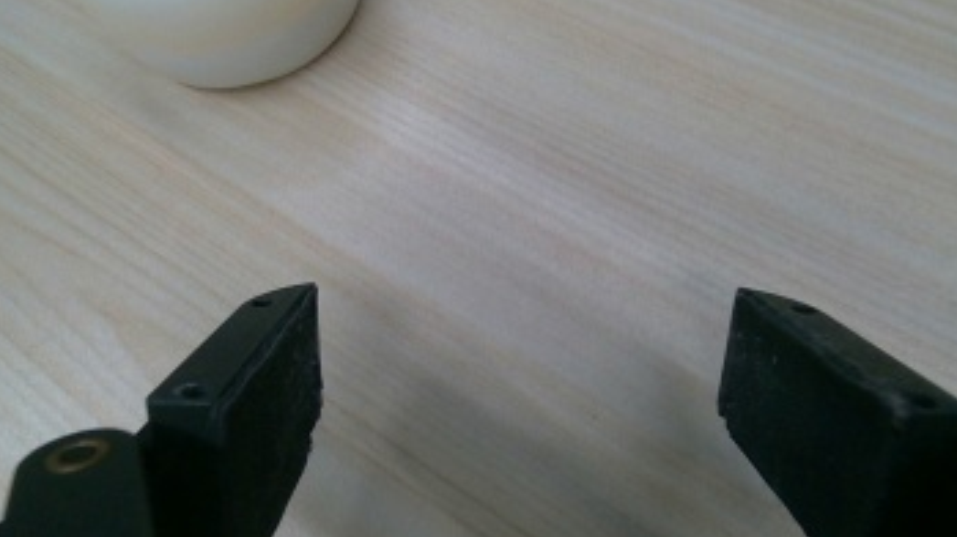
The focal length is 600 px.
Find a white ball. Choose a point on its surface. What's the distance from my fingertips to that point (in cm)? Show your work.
Where the fingertips would meet: pixel (509, 311), depth ≈ 11.2 cm
White ball: pixel (223, 15), depth ≈ 11.9 cm
Ahead = object depth − fingertip depth = 11.9 − 11.2 = 0.7 cm
Right of the fingertips ≈ -5.7 cm
Down from the fingertips ≈ -5.9 cm
Total distance = √(ahead² + right² + down²) = √(0.7² + (-5.7)² + (-5.9)²) = 8.2 cm
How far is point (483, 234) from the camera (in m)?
0.13
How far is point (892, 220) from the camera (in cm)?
12.1
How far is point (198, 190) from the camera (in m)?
0.14
